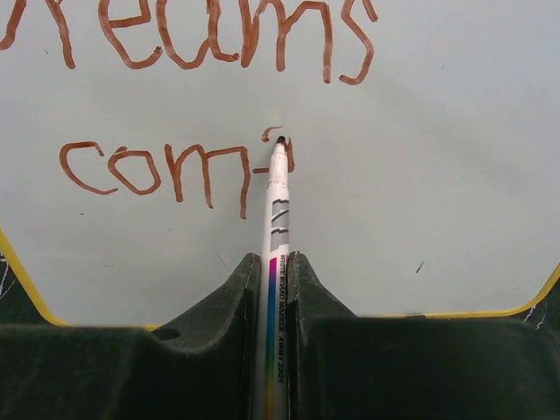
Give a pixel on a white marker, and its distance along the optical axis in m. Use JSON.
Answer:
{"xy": [277, 203], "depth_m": 0.150}

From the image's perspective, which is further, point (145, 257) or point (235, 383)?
point (145, 257)

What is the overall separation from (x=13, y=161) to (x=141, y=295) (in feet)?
0.349

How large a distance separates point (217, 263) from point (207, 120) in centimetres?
9.3

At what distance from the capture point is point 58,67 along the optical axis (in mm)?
161

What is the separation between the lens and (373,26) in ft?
0.511

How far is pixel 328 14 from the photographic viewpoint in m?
0.153

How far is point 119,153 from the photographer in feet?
0.612

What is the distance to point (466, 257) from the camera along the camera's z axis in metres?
0.244

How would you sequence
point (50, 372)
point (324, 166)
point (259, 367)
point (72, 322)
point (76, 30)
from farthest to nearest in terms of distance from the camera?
point (72, 322), point (324, 166), point (76, 30), point (259, 367), point (50, 372)

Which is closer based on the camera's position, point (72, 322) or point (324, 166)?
point (324, 166)

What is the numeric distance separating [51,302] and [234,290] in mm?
199

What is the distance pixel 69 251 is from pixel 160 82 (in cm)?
11.8

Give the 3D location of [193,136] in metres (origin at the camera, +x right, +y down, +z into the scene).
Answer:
(-0.040, -0.034, 0.183)

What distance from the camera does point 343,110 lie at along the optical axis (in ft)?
0.582

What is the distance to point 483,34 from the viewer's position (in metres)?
0.159

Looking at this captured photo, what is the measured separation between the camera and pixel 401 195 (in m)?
0.210

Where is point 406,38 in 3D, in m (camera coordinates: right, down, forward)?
(0.052, -0.071, 0.159)
